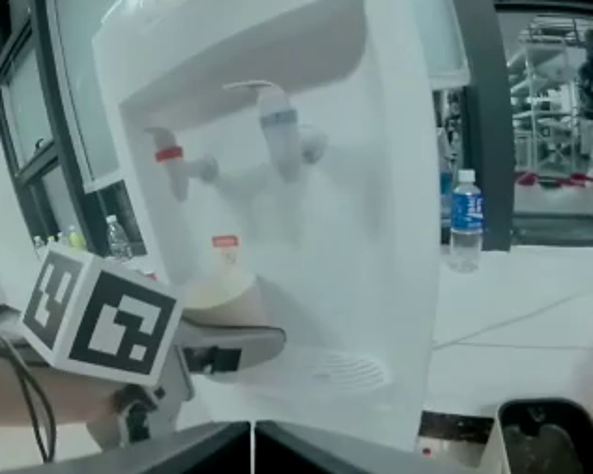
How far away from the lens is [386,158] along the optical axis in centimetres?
18.4

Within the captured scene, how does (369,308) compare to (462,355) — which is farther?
(462,355)

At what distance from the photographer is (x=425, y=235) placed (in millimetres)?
185

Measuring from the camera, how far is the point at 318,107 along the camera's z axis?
0.685 feet

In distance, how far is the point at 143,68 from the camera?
8.46 inches

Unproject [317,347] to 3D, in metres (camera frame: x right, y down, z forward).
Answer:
(0.023, 0.110, 0.273)

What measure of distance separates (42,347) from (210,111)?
0.23 m

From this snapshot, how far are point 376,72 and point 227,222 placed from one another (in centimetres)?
18.1

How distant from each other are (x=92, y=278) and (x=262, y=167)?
0.16 m

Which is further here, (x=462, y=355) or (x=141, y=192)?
(x=462, y=355)

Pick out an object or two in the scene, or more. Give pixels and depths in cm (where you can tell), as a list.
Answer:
- taps [279,132]: 17.7 cm
- cup [212,293]

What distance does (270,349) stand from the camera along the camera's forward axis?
232 millimetres

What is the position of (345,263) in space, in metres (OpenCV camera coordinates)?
(0.041, 0.021, 0.239)

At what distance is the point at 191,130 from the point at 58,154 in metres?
1.44

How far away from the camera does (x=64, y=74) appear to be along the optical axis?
106.2cm

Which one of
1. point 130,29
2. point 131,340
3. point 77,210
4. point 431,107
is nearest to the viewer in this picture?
point 131,340

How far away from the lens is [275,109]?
0.564 feet

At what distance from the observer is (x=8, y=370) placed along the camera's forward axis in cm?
10.4
